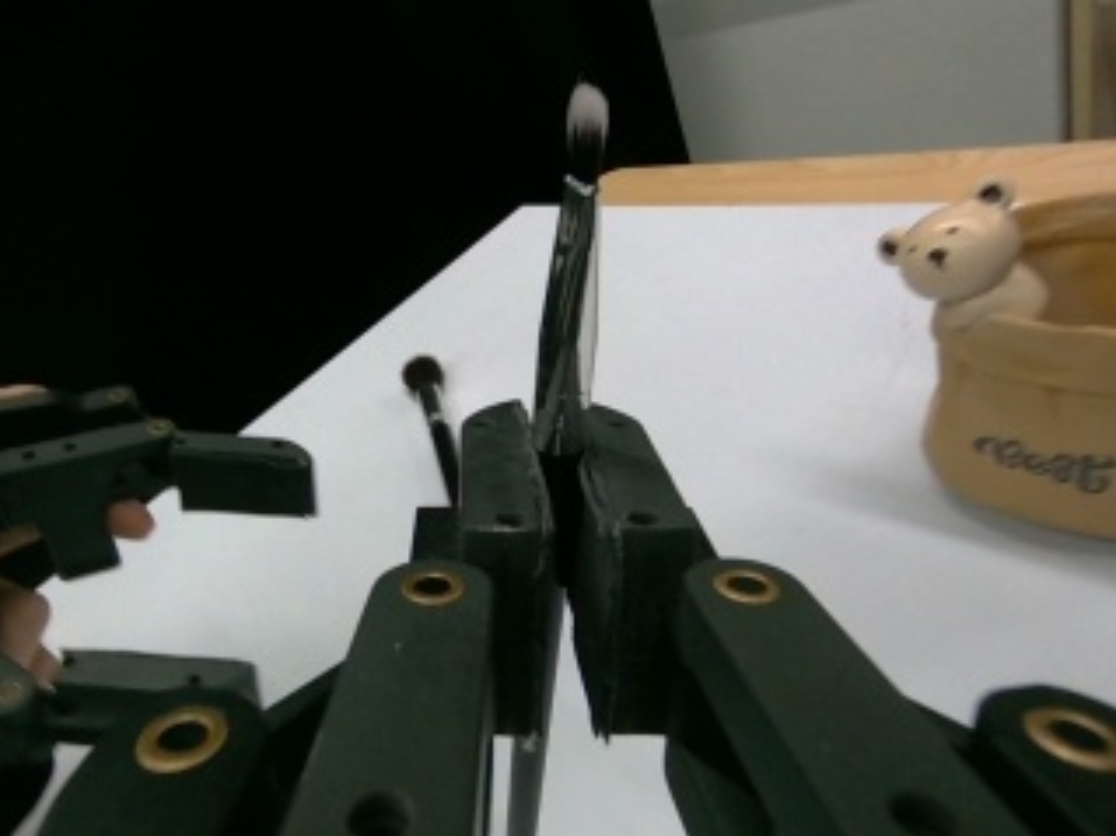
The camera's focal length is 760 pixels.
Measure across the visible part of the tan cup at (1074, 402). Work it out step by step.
True size ≈ 9.5 cm
Edge pixels: (1074, 201), (1074, 529)
Size in pixels = 529 - 201 = 328 px
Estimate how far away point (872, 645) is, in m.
0.223
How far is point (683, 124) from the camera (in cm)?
167.1
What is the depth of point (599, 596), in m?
0.084
